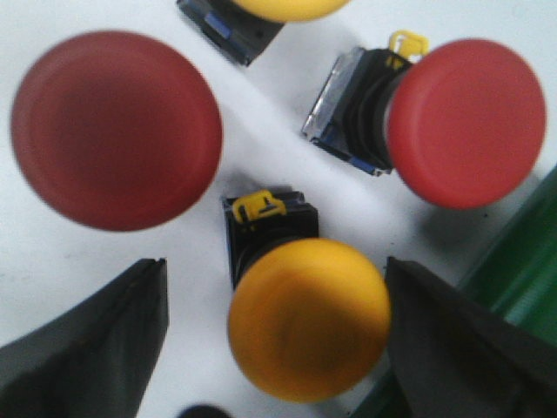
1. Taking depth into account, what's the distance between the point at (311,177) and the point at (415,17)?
~7.4 cm
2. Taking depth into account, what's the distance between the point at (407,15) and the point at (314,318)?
~12.6 cm
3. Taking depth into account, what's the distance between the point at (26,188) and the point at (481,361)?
~14.5 cm
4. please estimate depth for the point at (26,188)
~14.8 cm
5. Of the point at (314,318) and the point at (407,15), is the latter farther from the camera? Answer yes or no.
Yes
